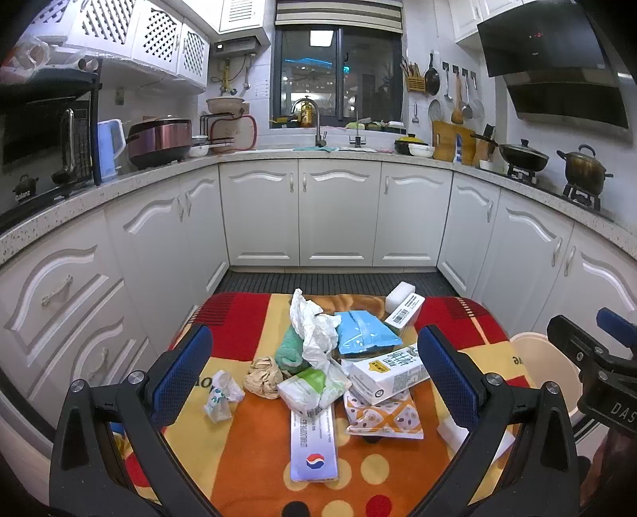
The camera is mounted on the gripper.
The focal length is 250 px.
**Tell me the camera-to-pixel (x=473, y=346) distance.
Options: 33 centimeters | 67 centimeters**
33 centimeters

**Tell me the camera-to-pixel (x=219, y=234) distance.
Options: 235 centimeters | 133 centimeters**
133 centimeters

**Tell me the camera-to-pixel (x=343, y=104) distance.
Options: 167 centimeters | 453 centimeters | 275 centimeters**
167 centimeters

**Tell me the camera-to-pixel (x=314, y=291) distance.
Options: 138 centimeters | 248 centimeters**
138 centimeters

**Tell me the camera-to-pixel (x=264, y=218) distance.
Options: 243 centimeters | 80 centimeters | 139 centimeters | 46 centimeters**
139 centimeters

